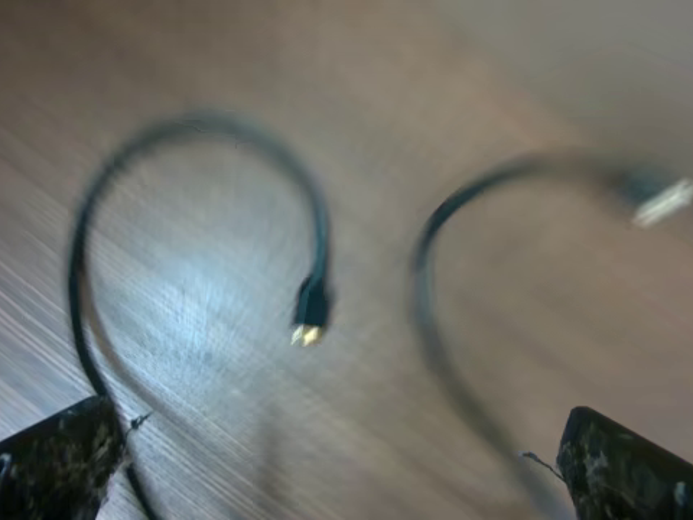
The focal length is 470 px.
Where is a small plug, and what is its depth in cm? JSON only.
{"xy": [314, 302], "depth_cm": 22.9}
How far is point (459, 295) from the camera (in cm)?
23.8
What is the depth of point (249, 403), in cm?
21.5
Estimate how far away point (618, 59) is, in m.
0.29
